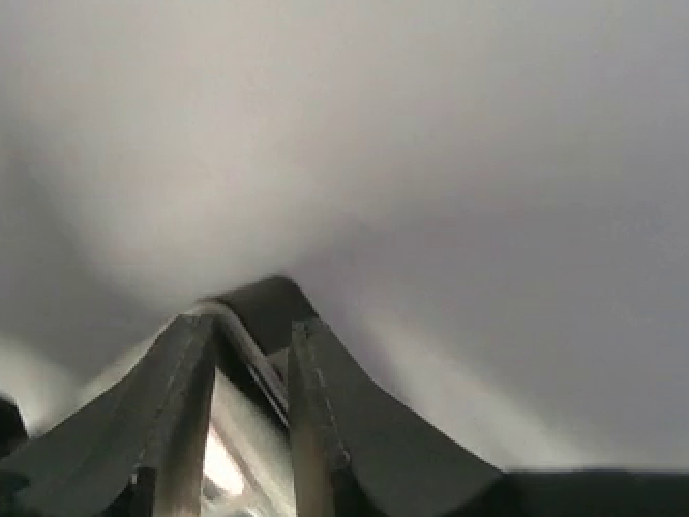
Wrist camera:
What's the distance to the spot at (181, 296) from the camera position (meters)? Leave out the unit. 0.190
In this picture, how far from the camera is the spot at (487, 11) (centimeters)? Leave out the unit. 16.1
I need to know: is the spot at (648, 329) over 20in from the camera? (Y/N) N
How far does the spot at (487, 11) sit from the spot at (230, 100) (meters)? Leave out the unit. 0.058
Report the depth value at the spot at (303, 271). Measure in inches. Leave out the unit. 7.1
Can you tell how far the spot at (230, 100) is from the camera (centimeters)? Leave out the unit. 18.0
